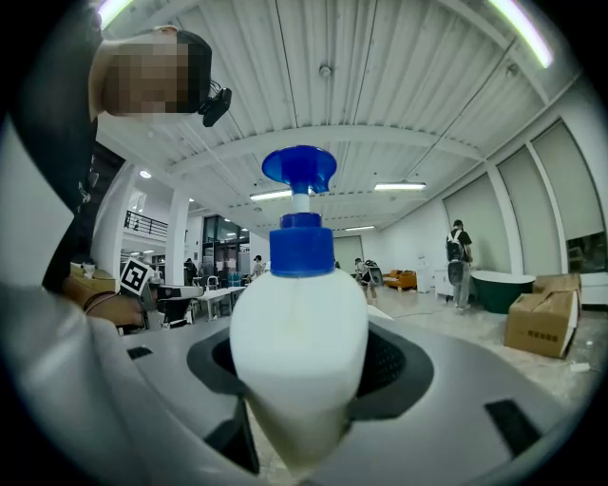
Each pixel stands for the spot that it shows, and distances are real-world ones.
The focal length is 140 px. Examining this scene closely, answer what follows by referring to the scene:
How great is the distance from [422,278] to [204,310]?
19.431 feet

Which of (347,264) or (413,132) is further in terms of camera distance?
(347,264)

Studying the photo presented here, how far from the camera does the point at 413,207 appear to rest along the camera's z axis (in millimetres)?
3902

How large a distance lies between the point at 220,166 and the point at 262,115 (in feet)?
3.833

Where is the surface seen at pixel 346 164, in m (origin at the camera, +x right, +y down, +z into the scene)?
(0.695, -1.394, 2.326)

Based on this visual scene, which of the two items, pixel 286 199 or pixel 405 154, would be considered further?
pixel 286 199

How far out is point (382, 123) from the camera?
1.441 metres

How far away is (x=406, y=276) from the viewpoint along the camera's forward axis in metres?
4.143

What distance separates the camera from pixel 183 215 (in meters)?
1.950

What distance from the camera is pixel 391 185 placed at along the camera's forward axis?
2406 millimetres

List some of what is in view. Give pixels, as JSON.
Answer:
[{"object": "bottle", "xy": [299, 333]}]

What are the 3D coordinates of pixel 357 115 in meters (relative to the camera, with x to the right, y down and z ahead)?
(0.615, -1.560, 1.353)

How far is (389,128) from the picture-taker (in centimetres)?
147.6

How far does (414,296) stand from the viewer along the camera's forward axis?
11.015 ft

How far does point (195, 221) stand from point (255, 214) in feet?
16.608

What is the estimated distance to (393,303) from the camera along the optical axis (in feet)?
10.612

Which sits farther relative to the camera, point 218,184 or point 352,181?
point 352,181

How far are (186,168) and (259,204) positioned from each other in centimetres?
201.7
